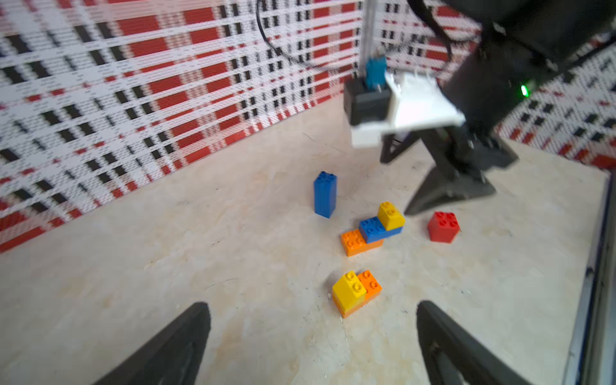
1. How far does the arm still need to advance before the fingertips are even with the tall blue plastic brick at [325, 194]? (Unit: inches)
10.6in forward.
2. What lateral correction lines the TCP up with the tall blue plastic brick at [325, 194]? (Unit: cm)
Maybe 2.4cm to the right.
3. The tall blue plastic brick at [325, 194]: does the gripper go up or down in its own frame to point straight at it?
The gripper should go down.
